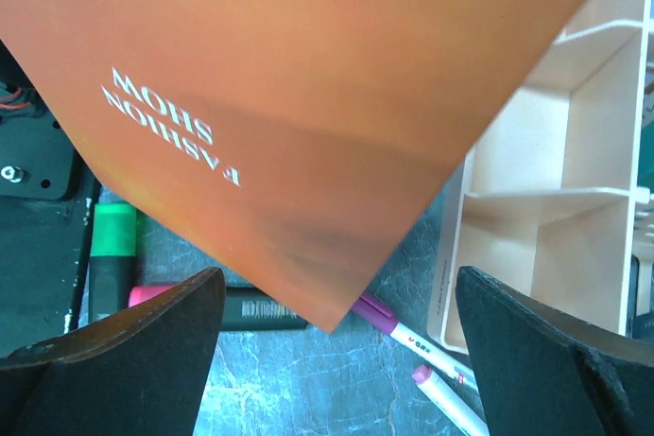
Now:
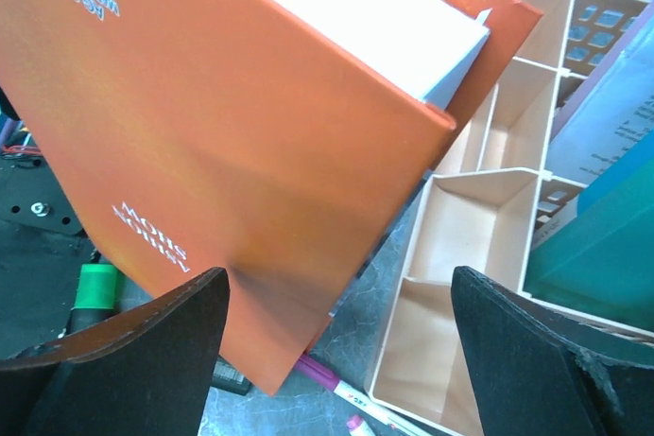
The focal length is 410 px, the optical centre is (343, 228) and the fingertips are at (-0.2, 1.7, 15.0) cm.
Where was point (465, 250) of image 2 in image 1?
[536, 152]
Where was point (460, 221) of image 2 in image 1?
[523, 116]
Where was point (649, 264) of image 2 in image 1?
out of view
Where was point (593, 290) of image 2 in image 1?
out of view
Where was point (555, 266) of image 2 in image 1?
out of view
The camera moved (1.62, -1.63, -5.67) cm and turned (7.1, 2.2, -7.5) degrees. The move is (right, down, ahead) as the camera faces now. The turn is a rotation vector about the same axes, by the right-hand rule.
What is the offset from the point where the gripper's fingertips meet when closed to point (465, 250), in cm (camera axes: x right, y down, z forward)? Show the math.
Match in image 1: (536, 152)
Lens distortion: small
With the camera's turn undone = (536, 152) rotated by (-7.1, -2.2, 7.5) degrees = (520, 228)
Parallax in x = 520 - 465 = 55 px
Pixels from centre = 520 - 343 = 177 px
Depth = (focal length * move right - pixels from centre * move ahead) / parallax = (410 * 1.62 - 177 * (-5.67)) / 55 = (664.2 - (-1003.59)) / 55 = 1667.79 / 55 = 30.3 cm
Right of the camera = (x - centre x) * depth / focal length = (465 - 343) * 30.3 / 410 = 9.0 cm
Down from the camera = (y - centre y) * depth / focal length = (250 - 228) * 30.3 / 410 = 1.6 cm
Offset = (right, down, depth) - fingertips = (9.0, 1.6, 30.3) - (-0.2, 1.7, 15.0) = (9.2, -0.1, 15.3) cm
Is that point where the fingertips would close? no
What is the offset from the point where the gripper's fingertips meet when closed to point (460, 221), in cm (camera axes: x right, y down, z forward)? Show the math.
Match in image 1: (523, 116)
Lens distortion: small
With the camera's turn undone = (523, 116) rotated by (-7.1, -2.2, 7.5) degrees = (510, 193)
Parallax in x = 510 - 460 = 50 px
Pixels from centre = 510 - 343 = 167 px
Depth = (focal length * move right - pixels from centre * move ahead) / parallax = (410 * 1.62 - 167 * (-5.67)) / 50 = (664.2 - (-946.89)) / 50 = 1611.09 / 50 = 32.2 cm
Right of the camera = (x - centre x) * depth / focal length = (460 - 343) * 32.2 / 410 = 9.2 cm
Down from the camera = (y - centre y) * depth / focal length = (221 - 228) * 32.2 / 410 = -0.5 cm
Offset = (right, down, depth) - fingertips = (9.2, -0.5, 32.2) - (-0.2, 1.7, 15.0) = (9.4, -2.2, 17.2) cm
Is that point where the fingertips would close? no
